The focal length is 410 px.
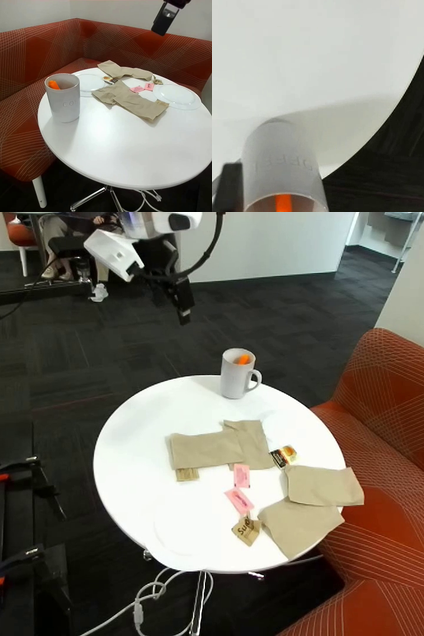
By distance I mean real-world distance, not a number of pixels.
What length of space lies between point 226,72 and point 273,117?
0.08m

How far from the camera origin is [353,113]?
1.579 feet

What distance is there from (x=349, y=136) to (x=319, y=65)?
10.4 centimetres

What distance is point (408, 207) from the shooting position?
1.68 meters

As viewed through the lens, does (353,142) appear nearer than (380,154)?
Yes

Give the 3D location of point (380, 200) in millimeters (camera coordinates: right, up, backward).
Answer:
(241, -372, -1639)

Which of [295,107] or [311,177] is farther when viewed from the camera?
[295,107]

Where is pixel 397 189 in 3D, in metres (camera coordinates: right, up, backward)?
(0.302, -0.323, -1.617)

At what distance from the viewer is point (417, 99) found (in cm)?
141.1

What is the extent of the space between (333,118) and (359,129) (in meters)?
0.04

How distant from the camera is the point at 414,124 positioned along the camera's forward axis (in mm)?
1463

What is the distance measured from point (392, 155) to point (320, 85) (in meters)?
1.12

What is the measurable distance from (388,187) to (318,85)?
1230mm

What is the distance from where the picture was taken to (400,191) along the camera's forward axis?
5.337 ft

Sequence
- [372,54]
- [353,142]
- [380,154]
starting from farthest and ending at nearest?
[380,154], [353,142], [372,54]

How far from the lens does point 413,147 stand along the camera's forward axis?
1518 millimetres

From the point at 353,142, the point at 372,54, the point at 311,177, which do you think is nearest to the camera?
the point at 311,177

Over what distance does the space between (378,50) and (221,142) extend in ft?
0.67

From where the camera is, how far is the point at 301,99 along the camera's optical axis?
461mm

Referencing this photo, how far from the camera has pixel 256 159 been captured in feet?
1.35

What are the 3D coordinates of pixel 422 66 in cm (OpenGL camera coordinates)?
(32.0, 12.1, -134.2)

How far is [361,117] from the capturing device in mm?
486

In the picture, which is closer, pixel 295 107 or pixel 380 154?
pixel 295 107
